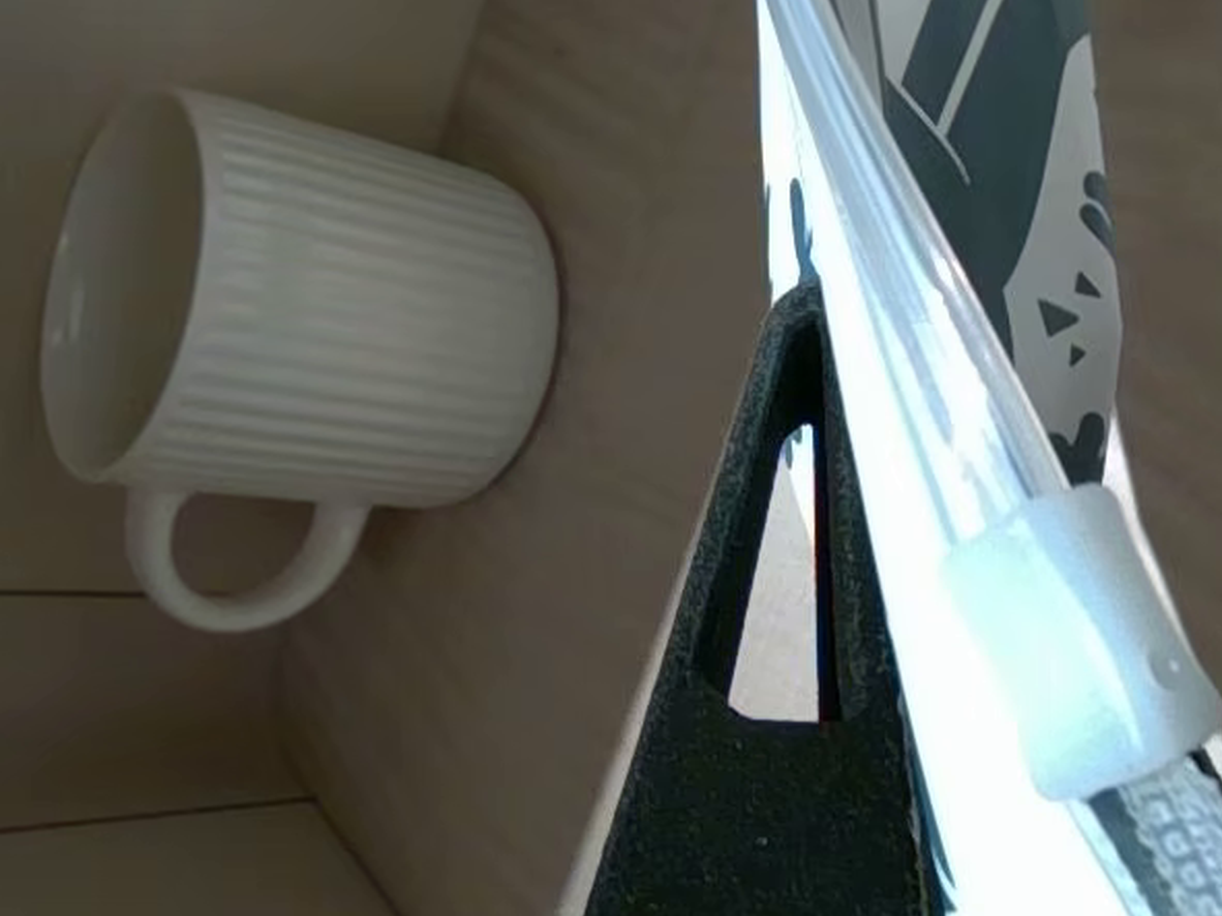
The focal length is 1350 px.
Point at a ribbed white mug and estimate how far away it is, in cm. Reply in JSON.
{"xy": [307, 286], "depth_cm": 28.9}
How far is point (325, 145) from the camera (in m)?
0.310
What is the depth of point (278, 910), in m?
0.347
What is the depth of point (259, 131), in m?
0.296
